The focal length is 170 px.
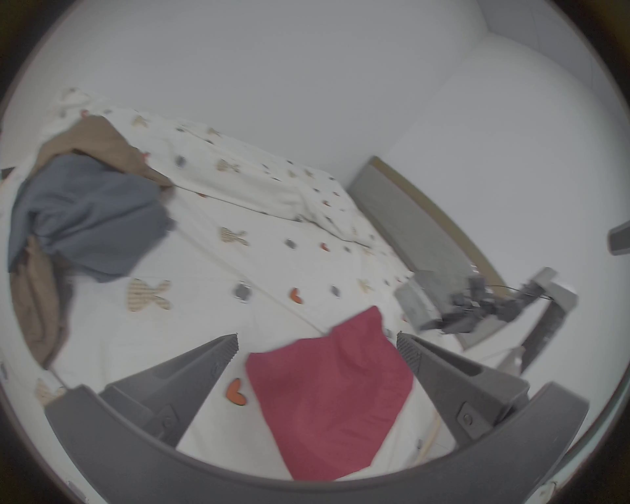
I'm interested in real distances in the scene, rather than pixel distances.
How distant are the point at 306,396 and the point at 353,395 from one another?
0.084 meters

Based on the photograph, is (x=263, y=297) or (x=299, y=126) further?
(x=299, y=126)

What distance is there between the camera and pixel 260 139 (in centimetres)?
80.9

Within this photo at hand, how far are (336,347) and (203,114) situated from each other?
104.8 cm

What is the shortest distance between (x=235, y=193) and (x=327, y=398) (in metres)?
0.567

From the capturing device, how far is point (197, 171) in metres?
0.432

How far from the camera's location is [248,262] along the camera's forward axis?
38.4cm

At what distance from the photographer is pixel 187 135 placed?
451 millimetres

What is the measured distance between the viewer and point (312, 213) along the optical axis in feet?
2.133

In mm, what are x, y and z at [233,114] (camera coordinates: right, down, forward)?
(-404, -690, 643)

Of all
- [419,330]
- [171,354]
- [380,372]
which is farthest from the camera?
[419,330]

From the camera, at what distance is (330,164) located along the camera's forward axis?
115.1 cm

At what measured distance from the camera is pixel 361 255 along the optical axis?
0.746m

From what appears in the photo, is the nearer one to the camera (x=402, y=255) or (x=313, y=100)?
(x=313, y=100)

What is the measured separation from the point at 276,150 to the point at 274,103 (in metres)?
0.272

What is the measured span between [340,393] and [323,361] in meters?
0.057

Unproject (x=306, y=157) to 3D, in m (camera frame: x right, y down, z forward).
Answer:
(-0.057, -0.630, 1.019)

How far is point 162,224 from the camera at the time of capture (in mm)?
282

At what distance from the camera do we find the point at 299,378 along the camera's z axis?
20.8cm

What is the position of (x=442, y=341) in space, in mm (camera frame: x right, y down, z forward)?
(598, 414, 633)

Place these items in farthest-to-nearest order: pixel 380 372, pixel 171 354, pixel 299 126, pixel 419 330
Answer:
pixel 299 126, pixel 419 330, pixel 380 372, pixel 171 354

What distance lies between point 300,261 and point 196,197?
358 mm

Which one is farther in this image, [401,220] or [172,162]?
[401,220]
